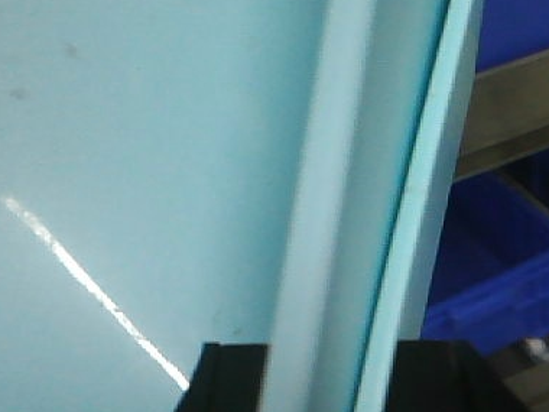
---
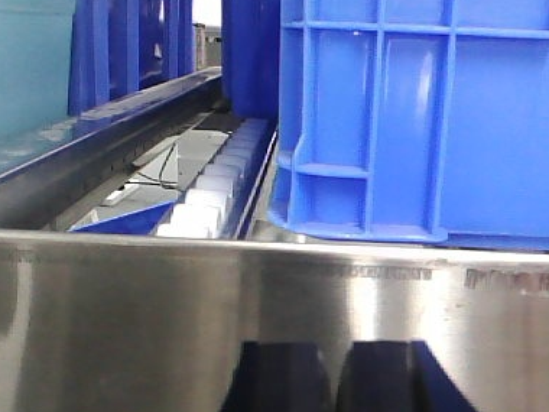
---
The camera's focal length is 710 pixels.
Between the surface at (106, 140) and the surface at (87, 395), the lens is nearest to the surface at (87, 395).
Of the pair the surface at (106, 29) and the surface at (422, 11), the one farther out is the surface at (106, 29).
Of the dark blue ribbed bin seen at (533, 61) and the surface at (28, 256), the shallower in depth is the surface at (28, 256).
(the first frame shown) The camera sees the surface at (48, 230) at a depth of 217 mm.
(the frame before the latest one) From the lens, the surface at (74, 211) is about 216 mm away.
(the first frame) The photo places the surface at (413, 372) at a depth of 101 mm.
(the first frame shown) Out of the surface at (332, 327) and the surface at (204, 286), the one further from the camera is the surface at (204, 286).
